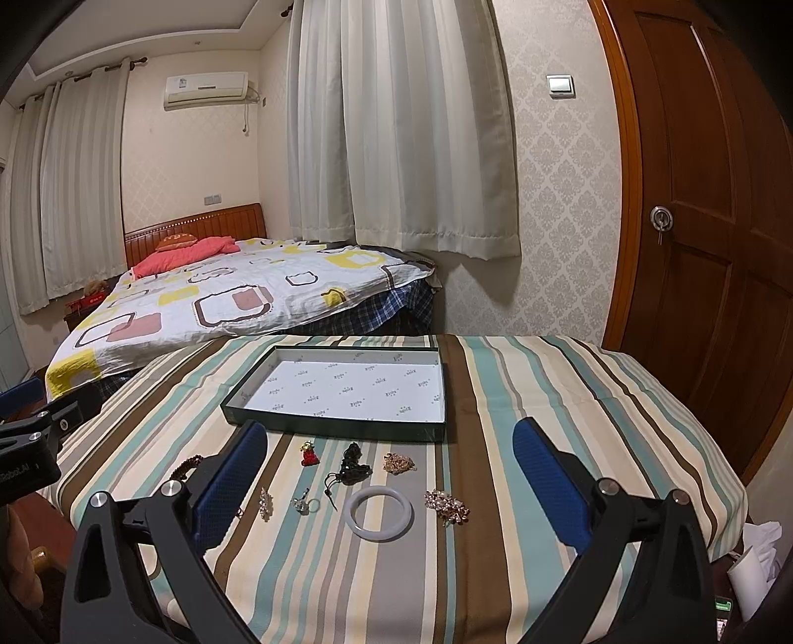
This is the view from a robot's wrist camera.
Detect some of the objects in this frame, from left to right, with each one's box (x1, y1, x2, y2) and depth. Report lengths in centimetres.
1. red pillow: [132, 236, 240, 279], 172.4 cm
2. red pillow: [156, 233, 198, 252], 188.6 cm
3. brown beaded bracelet: [170, 455, 204, 483], 30.5 cm
4. shallow rectangular box: [221, 346, 446, 442], 47.9 cm
5. white jade bangle: [342, 486, 412, 541], 25.6 cm
6. pink crystal hair clip: [425, 489, 469, 525], 27.4 cm

